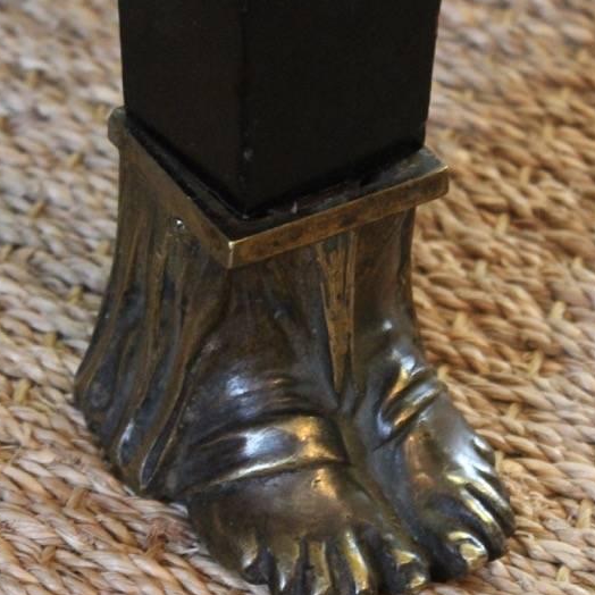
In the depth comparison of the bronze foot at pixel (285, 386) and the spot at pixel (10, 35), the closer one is the bronze foot at pixel (285, 386).
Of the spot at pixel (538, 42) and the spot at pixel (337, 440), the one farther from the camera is the spot at pixel (538, 42).
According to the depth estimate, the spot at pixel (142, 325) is 453 mm from the camera.
